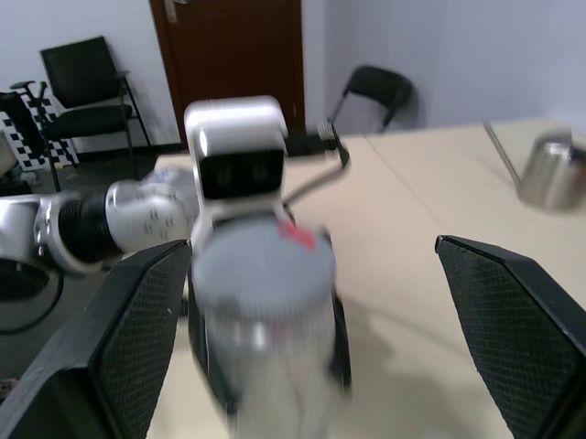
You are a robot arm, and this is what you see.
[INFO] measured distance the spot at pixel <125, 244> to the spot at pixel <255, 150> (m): 0.158
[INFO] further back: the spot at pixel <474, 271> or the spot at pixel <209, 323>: spot at pixel <209, 323>
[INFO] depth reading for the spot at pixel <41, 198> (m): 0.280
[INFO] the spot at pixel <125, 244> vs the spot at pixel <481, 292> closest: spot at pixel <481, 292>
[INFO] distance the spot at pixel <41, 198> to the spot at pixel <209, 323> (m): 0.232
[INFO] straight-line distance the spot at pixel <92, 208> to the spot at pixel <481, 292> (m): 0.262
